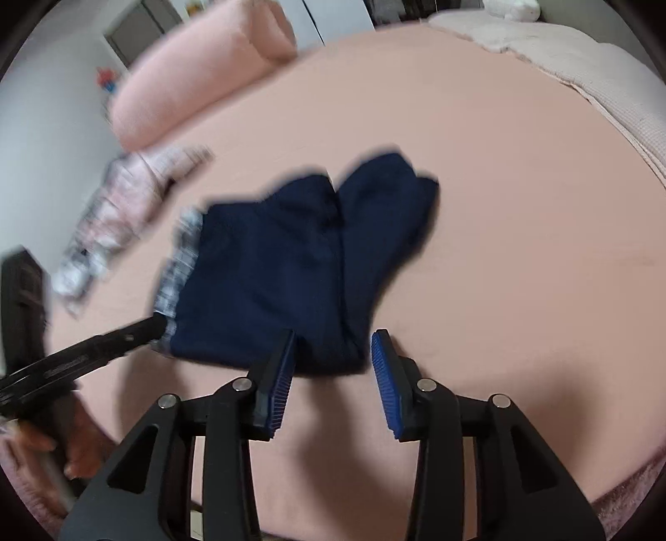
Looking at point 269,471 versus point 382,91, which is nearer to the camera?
point 269,471

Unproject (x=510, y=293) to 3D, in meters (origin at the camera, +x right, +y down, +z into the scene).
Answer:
(0.109, 0.011, 0.127)

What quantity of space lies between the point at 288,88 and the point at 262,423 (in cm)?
61.7

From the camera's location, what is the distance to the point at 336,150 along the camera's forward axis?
25.5cm

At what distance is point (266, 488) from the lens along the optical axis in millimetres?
118

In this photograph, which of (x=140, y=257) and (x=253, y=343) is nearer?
(x=253, y=343)

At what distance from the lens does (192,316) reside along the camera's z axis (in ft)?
0.60

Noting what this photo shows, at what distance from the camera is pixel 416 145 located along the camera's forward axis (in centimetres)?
21.7

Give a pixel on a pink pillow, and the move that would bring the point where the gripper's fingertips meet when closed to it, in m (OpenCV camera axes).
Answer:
[200, 79], offset (-0.418, -0.666, 0.433)

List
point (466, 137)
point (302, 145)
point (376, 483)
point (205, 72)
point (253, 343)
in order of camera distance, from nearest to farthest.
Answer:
point (376, 483), point (253, 343), point (466, 137), point (302, 145), point (205, 72)

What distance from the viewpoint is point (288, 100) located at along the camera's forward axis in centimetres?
40.8

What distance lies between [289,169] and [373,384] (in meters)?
0.23

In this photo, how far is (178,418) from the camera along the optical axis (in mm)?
61

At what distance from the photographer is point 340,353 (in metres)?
0.14

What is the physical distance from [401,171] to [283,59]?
2.795ft

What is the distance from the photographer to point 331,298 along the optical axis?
0.503ft

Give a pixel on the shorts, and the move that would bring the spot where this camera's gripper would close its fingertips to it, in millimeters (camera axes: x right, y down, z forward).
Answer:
(283, 283), offset (-33, -31, 43)

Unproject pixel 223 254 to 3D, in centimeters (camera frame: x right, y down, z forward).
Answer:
(-8.8, -1.8, 20.0)

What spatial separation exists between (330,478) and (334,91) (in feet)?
1.62
